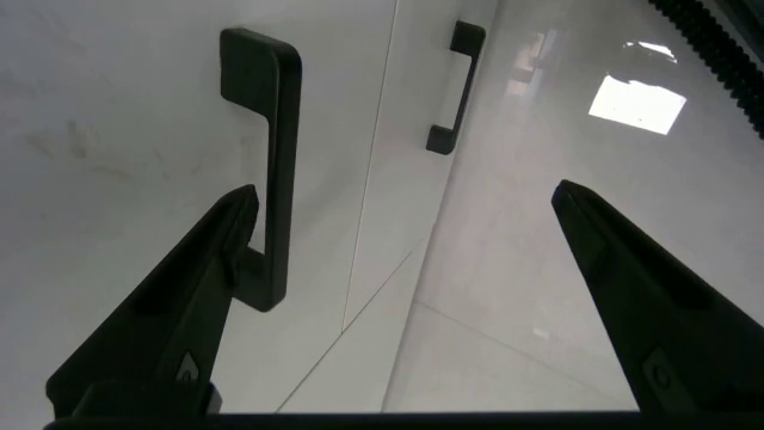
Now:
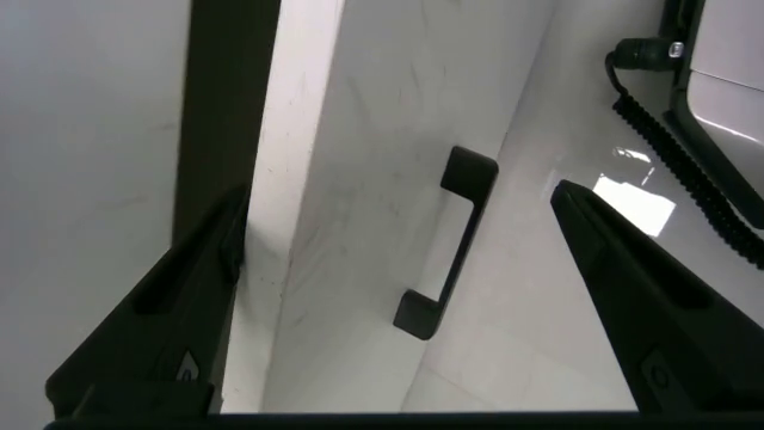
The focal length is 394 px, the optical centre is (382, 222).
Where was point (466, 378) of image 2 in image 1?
[466, 314]
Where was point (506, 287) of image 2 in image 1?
[502, 218]
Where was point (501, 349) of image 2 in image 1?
[501, 283]
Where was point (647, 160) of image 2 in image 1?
[668, 53]
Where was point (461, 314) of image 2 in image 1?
[455, 251]
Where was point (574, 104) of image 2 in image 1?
out of view
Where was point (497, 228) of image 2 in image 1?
[487, 153]
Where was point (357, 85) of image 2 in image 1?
out of view
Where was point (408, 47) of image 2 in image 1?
out of view
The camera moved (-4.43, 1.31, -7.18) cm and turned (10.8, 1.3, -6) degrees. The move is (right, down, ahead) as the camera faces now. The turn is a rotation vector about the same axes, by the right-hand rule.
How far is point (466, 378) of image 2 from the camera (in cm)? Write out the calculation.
In image 1: (466, 314)
Lens distortion: small
Without the rotation = (466, 314) rotated by (-10.8, -1.3, 6) degrees = (447, 405)
Shift in y = 405 - 378 = 27 px
Pixels from centre = 405 - 222 = 183 px
Depth = (focal length * move down - pixels from centre * move ahead) / shift = (394 * 1.31 - 183 * (-7.18)) / 27 = (516.14 - (-1313.94)) / 27 = 1830.08 / 27 = 67.8 cm
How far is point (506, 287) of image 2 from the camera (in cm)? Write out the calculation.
In image 1: (502, 218)
Lens distortion: small
Without the rotation = (502, 218) rotated by (-10.8, -1.3, 6) degrees = (490, 305)
Shift in y = 305 - 287 = 18 px
Pixels from centre = 305 - 222 = 83 px
Depth = (focal length * move down - pixels from centre * move ahead) / shift = (394 * 1.31 - 83 * (-7.18)) / 18 = (516.14 - (-595.94)) / 18 = 1112.08 / 18 = 61.8 cm
